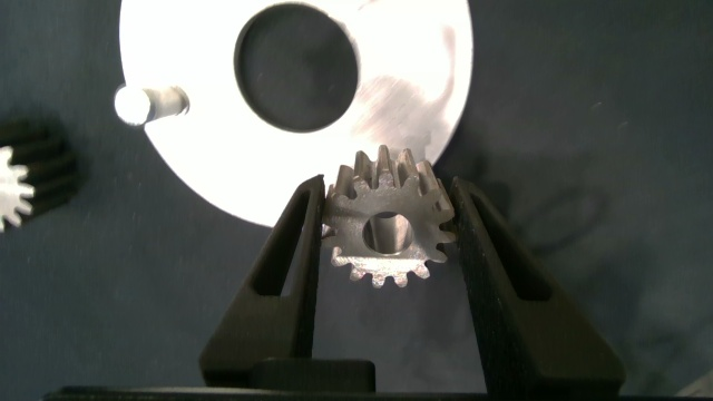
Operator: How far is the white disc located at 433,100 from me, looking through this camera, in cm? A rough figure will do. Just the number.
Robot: 15
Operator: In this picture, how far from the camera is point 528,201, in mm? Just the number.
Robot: 168
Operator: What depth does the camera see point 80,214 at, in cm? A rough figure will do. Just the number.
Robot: 17
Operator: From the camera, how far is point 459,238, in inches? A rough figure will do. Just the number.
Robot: 4
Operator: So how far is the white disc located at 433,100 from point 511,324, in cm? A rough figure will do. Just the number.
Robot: 10
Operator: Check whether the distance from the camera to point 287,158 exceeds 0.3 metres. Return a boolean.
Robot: False
